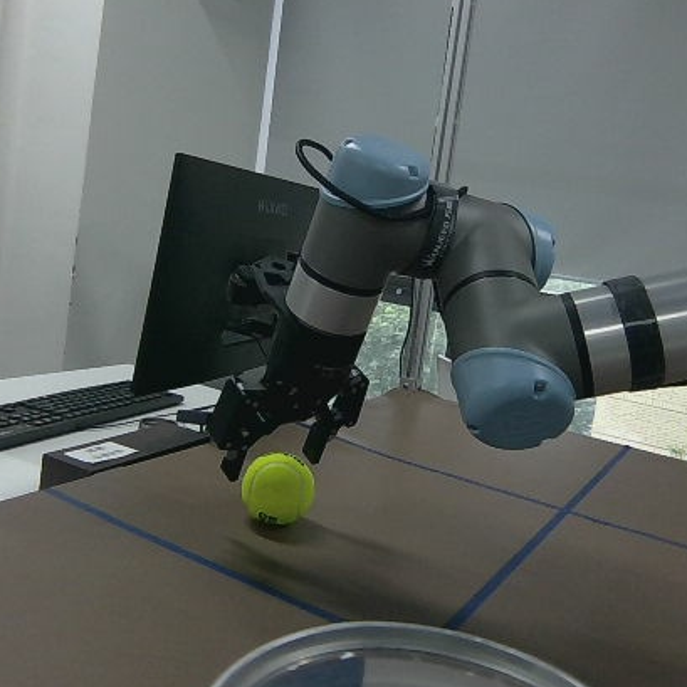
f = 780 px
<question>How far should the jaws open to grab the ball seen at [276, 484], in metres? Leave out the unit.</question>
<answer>0.065</answer>
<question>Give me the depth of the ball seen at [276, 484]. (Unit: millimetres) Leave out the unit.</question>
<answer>715</answer>
